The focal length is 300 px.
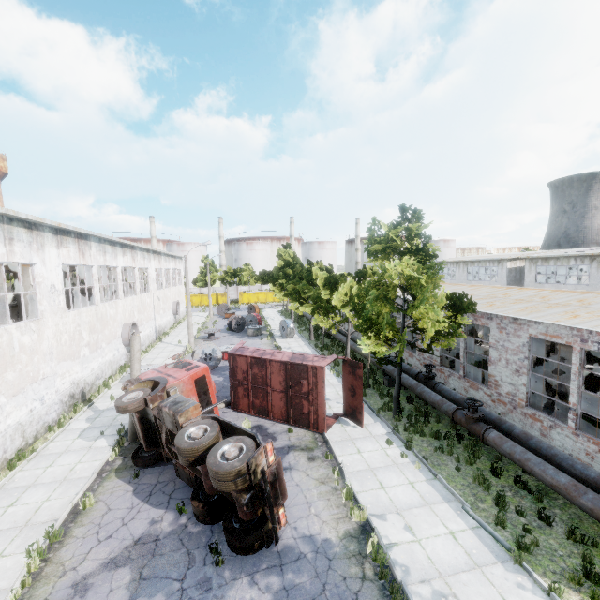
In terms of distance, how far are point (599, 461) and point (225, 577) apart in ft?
41.3

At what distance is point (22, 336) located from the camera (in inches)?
510

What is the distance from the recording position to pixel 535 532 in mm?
8234

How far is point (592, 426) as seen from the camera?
11617 mm

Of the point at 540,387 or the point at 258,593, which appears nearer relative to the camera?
the point at 258,593

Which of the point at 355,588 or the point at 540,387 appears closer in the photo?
the point at 355,588

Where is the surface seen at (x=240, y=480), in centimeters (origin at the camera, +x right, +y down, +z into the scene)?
(-145, 440, 731)

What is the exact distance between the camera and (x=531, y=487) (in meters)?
9.89

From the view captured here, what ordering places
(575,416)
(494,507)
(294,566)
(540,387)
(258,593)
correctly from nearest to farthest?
(258,593)
(294,566)
(494,507)
(575,416)
(540,387)

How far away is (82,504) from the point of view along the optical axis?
31.8 ft

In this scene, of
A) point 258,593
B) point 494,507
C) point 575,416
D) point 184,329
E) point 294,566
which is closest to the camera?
point 258,593

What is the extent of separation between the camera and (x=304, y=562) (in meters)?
7.56

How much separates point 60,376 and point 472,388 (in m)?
21.6

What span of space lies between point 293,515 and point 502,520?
5.95 metres

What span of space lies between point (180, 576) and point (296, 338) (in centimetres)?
2486

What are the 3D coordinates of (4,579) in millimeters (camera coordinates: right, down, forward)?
(-7252, 6861, 7355)

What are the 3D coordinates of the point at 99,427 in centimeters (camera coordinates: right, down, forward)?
(-976, 619, 1462)

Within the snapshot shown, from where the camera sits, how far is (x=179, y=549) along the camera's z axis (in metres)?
8.02

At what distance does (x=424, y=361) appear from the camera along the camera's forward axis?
66.3ft

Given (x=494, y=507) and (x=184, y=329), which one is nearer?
(x=494, y=507)

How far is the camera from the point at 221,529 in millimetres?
8617

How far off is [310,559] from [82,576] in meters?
5.65

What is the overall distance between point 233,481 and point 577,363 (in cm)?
1242
